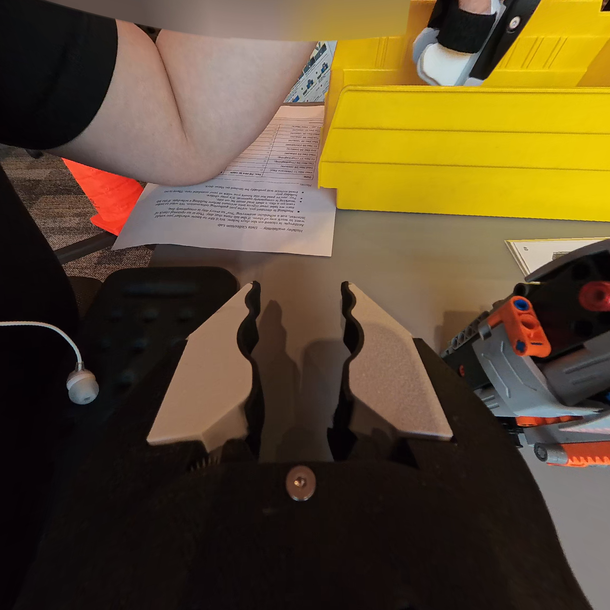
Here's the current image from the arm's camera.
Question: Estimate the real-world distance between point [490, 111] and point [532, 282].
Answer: 5.1 inches.

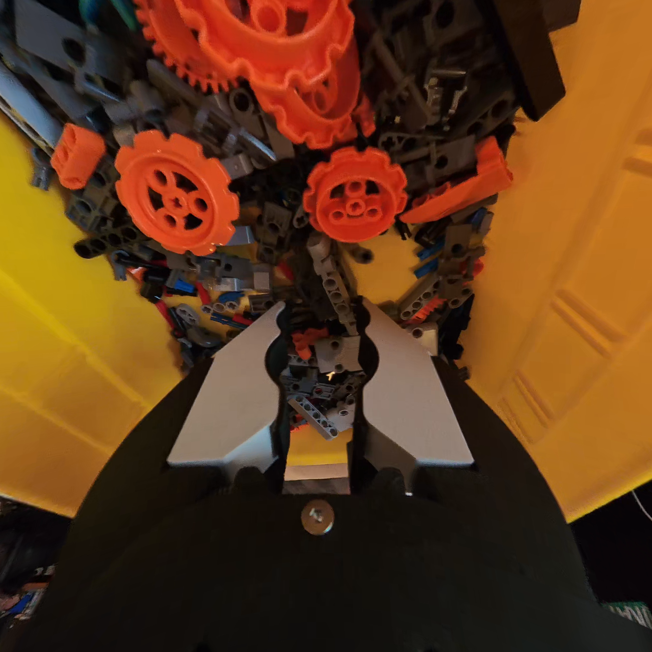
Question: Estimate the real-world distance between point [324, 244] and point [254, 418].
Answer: 2.9 inches.

